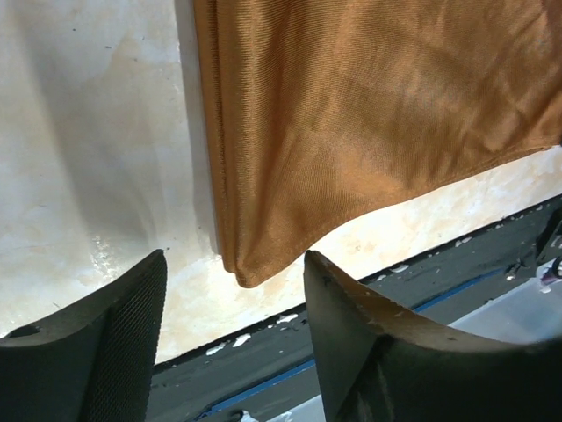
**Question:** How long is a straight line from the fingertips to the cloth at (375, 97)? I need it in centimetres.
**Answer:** Estimated at 9.2 centimetres.

